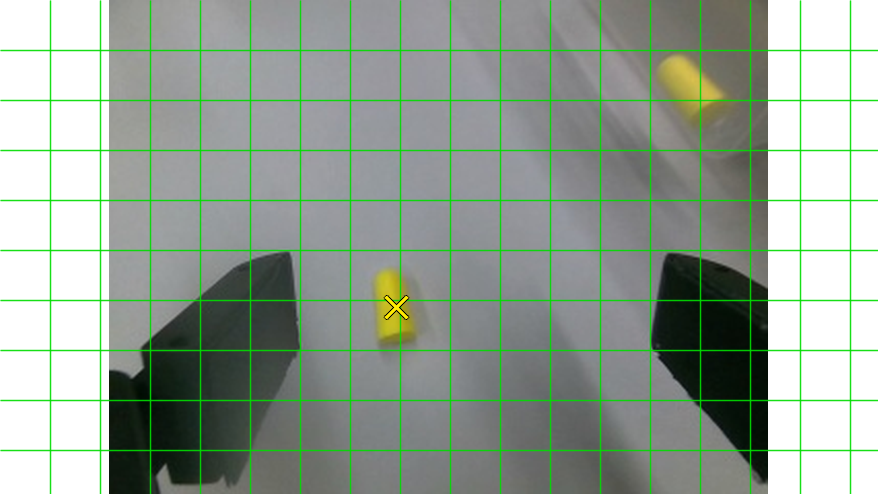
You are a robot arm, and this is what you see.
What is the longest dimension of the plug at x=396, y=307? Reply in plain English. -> The real-world length of the plug at x=396, y=307 comes to approximately 25 millimeters.
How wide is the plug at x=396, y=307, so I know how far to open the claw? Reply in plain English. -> From the image, the width of the plug at x=396, y=307 is estimated at 11 millimeters.
